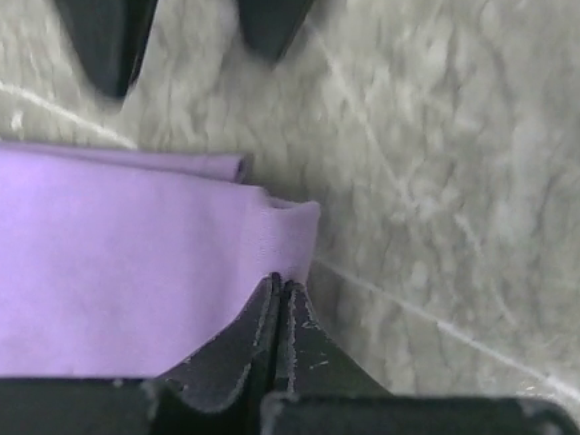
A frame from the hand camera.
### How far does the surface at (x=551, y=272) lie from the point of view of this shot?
18.7 centimeters

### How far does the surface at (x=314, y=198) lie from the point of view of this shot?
20.6 centimeters

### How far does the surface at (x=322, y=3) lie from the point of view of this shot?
21.7 centimeters

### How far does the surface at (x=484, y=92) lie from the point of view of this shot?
20.0 centimeters

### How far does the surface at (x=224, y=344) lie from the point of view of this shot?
9.6 centimeters

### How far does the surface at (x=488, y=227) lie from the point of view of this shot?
19.3 centimeters

